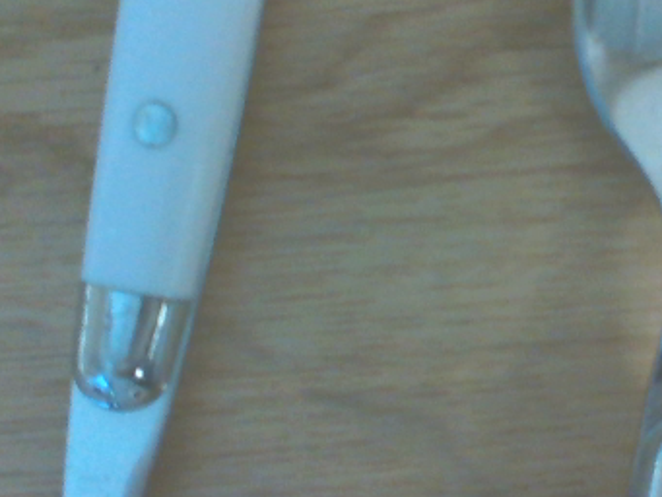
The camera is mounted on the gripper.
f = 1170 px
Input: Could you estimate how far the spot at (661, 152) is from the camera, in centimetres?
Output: 13.0 centimetres
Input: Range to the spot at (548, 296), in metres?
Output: 0.146 metres
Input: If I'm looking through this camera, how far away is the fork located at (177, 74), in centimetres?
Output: 12.9 centimetres
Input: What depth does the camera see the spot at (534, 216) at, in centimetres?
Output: 14.6 centimetres
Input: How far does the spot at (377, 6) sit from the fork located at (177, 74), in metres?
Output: 0.031 metres
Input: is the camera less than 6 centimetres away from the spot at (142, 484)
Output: nope
